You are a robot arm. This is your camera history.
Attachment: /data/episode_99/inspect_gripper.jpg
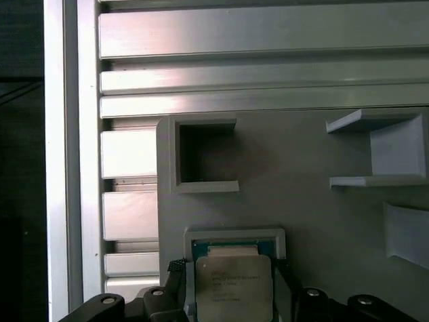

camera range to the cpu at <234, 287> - 15 cm.
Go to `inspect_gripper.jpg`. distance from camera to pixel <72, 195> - 17 cm.
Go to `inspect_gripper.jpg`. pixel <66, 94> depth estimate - 18 cm.
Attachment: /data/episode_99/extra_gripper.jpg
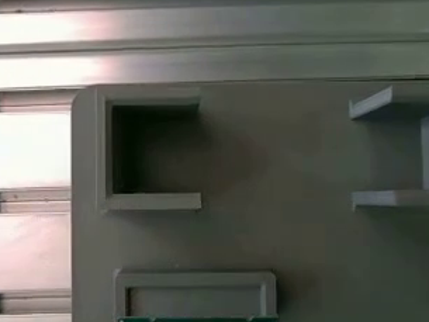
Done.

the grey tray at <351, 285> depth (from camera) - 22 cm.
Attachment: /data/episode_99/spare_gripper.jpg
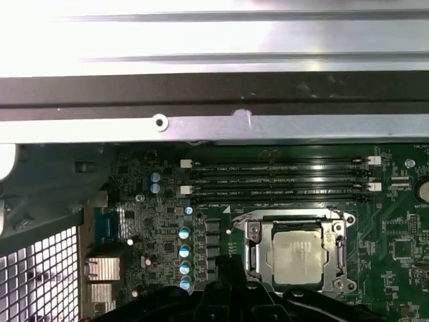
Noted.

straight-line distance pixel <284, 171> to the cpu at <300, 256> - 7 cm.
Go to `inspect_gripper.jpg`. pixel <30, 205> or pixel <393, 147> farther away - Pixel <30, 205>.
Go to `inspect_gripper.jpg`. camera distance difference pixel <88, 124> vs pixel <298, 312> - 8 cm.
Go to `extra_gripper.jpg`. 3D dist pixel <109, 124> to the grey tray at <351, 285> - 11 cm.
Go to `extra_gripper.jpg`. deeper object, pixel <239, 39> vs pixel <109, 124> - Pixel <239, 39>.
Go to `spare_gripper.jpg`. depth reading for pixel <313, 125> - 7 cm.
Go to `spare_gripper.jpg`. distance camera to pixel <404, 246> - 22 cm.
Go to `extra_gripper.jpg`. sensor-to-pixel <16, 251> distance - 21 cm.
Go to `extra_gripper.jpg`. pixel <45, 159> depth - 22 cm.
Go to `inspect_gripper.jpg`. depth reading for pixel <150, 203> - 17 cm.
